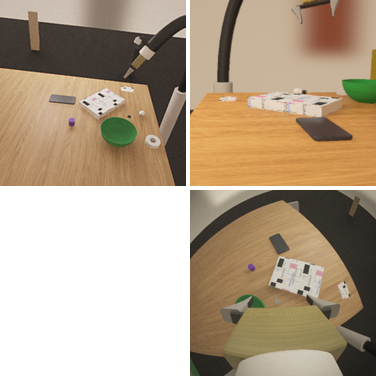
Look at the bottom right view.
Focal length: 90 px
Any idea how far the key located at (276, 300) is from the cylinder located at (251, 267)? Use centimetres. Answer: around 21.5 centimetres
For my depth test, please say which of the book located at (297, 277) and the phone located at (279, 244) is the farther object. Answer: the phone
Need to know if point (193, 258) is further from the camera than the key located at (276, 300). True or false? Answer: true
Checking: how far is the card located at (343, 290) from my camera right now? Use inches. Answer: around 15.0 inches
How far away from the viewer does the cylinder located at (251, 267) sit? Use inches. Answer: around 17.5 inches
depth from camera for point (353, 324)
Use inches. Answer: around 41.4 inches
